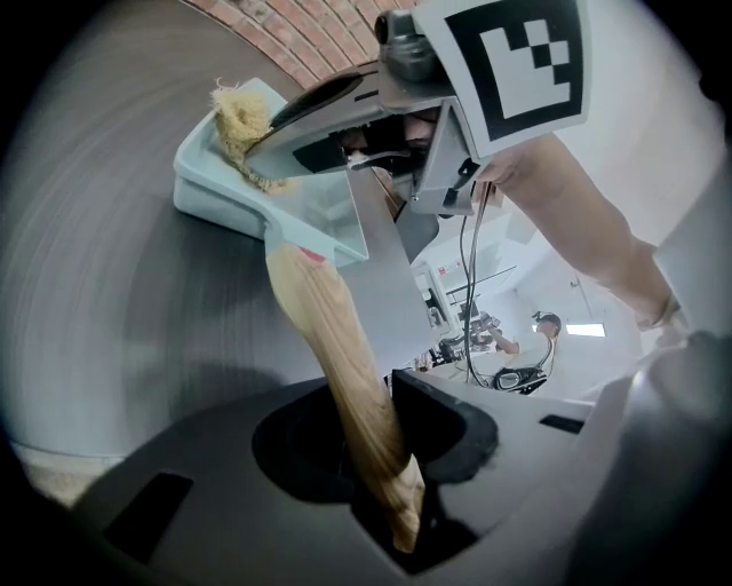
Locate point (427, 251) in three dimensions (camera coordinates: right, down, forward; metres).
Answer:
(0.430, -0.282, 1.203)

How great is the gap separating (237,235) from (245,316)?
5.1 centimetres

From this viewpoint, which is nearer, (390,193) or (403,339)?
(403,339)

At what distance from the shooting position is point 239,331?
0.242 feet

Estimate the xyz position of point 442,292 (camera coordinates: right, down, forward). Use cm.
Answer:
(57.2, 1.9, 127.2)

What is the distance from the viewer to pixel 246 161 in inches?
3.39

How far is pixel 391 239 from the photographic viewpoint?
47.3 centimetres

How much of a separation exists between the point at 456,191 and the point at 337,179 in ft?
0.529

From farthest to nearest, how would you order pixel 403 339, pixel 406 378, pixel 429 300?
pixel 429 300 > pixel 403 339 > pixel 406 378

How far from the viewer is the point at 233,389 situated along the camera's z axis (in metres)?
0.061

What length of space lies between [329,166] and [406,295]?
0.339 metres

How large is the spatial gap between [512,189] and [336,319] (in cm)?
16.8

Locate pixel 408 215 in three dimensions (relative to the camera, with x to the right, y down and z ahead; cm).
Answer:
(20.5, -37.2, 81.3)

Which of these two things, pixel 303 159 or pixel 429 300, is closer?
pixel 303 159

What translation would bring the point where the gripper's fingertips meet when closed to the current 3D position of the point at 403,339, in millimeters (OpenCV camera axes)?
(52, 31, 175)

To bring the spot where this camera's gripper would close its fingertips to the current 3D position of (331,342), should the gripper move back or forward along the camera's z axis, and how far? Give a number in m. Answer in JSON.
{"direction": "back", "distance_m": 0.035}

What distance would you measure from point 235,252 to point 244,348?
0.055 metres

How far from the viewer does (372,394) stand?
0.069 metres

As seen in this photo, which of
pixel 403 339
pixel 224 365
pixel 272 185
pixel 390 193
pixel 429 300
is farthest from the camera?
pixel 429 300

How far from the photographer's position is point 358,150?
0.083 m

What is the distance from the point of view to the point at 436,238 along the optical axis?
1185mm

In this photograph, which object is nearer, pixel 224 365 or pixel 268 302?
pixel 224 365

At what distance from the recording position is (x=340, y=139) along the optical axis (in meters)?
0.074

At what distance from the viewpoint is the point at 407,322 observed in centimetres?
33.8

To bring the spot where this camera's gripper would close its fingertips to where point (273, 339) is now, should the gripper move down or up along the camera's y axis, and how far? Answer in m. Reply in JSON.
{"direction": "up", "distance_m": 0.025}

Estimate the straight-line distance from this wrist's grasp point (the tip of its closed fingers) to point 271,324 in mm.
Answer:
74

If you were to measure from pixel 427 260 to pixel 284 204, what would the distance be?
1.304 m
